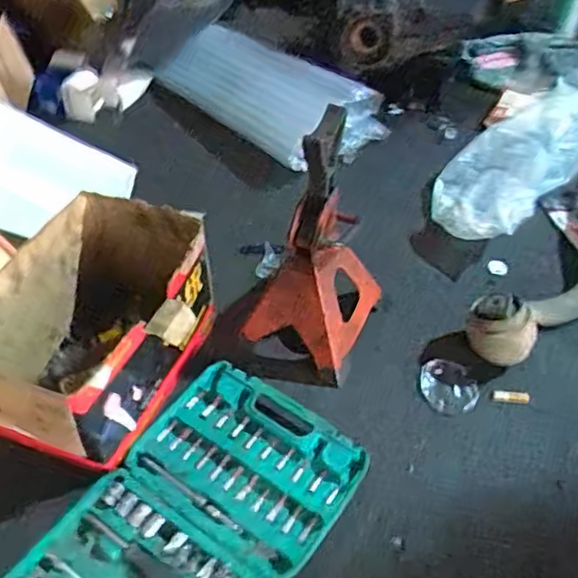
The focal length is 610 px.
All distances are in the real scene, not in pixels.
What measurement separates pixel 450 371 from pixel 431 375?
0.029 meters

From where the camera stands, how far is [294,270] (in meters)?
0.818

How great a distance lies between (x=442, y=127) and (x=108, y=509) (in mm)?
1027

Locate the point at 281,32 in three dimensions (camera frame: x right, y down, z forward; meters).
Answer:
(-0.019, -0.657, 1.566)

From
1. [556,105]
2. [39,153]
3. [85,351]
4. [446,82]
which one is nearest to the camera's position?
[85,351]

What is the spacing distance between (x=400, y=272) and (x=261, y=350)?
0.947 ft

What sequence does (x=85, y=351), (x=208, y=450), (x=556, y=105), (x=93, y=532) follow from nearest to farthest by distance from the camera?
(x=93, y=532) < (x=208, y=450) < (x=85, y=351) < (x=556, y=105)

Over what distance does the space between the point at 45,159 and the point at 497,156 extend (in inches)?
32.44

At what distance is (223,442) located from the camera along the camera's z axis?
2.498 ft

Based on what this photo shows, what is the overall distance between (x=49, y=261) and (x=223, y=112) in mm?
589

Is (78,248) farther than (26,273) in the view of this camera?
Yes

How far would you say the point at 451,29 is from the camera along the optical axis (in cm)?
135.9

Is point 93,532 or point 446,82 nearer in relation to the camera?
point 93,532

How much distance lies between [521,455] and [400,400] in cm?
16.7

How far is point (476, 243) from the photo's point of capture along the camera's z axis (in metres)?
1.026

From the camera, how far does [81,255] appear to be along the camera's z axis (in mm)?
865

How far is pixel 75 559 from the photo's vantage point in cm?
66.1

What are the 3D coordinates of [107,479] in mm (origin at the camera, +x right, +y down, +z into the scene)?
(-216, 227, 714)

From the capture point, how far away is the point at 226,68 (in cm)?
128.1

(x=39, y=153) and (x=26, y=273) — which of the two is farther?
(x=39, y=153)

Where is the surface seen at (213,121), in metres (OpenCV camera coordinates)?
(-0.156, -0.343, 1.247)

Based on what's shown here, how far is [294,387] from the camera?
85.6cm

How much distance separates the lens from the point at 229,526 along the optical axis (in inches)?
27.05
